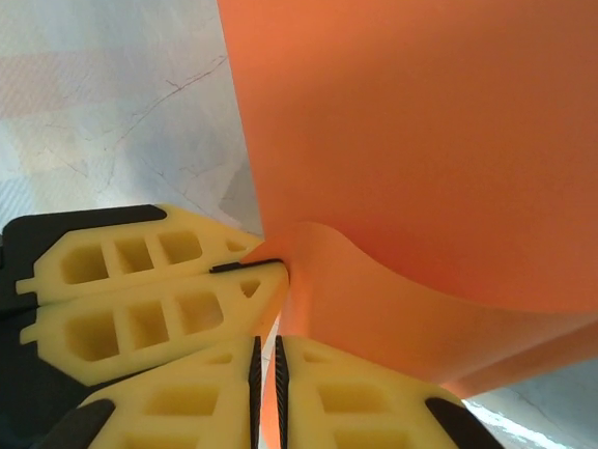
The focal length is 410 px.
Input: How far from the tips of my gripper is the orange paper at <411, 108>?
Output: 6.1 cm
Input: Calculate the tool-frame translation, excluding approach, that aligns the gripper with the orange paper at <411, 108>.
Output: right by 2.7 cm; up by 5.4 cm
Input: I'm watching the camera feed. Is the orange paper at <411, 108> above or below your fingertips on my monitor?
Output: above
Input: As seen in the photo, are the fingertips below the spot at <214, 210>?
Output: yes
